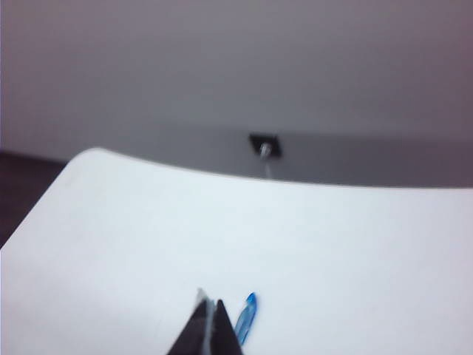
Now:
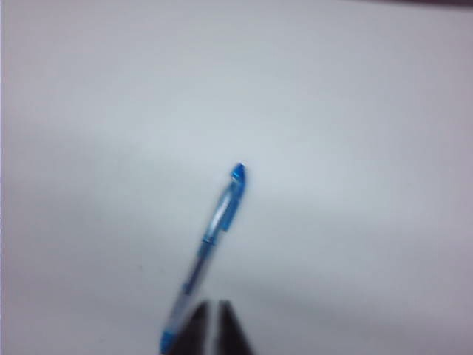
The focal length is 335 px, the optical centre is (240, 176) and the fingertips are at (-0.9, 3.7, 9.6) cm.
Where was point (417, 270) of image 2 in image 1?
out of view
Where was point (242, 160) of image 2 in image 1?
[254, 291]
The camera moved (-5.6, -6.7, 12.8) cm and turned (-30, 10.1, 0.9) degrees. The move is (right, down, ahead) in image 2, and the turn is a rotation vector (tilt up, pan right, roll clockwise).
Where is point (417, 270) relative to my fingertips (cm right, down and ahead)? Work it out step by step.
Same point in image 1: out of view, so can't triangulate
Estimated depth ≈ 24.1 cm
Right of the camera = (x - centre x) * depth / focal length = (417 - 240) * 24.1 / 335 = 12.7 cm
Down from the camera = (y - centre y) * depth / focal length = (270 - 176) * 24.1 / 335 = 6.8 cm
Offset = (right, down, depth) - fingertips = (12.7, 6.8, 24.1) - (-0.9, 3.7, 9.6) = (13.6, 3.1, 14.5) cm
Would closing now pinch that exact spot? no
